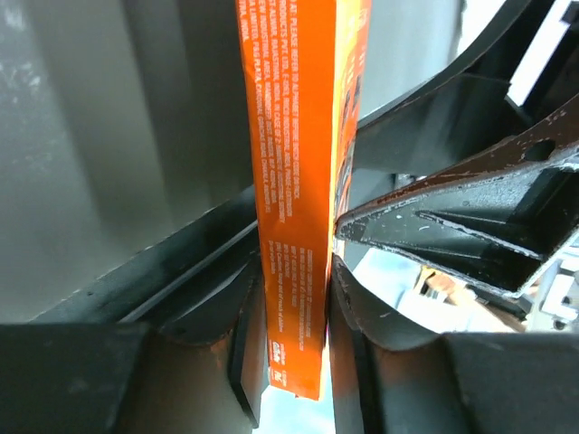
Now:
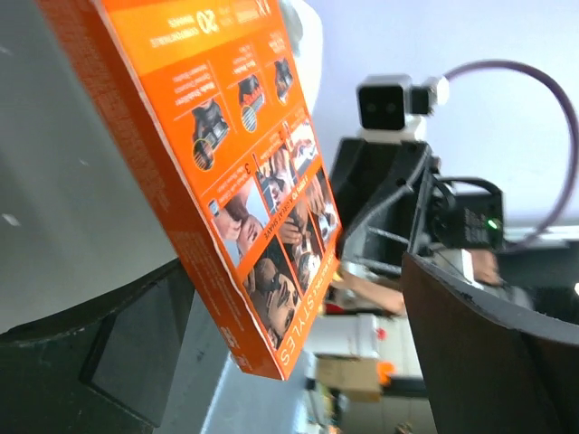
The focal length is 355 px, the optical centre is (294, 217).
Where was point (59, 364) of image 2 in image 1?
on the gripper
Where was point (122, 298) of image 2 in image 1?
on the gripper
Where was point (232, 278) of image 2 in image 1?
moved
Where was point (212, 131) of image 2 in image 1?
moved
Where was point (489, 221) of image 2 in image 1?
out of view
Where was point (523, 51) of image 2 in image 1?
out of view
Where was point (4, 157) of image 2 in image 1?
out of view
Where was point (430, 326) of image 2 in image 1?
on the gripper
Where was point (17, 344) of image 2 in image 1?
on the gripper
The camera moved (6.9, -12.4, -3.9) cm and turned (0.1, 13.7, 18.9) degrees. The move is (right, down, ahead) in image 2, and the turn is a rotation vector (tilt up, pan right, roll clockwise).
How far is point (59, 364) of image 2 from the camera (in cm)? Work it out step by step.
Match in image 1: it moves with the camera, so can't triangulate
Depth ≈ 6.6 cm
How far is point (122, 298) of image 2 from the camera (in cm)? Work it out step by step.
Match in image 1: it moves with the camera, so can't triangulate
Depth ≈ 9.5 cm
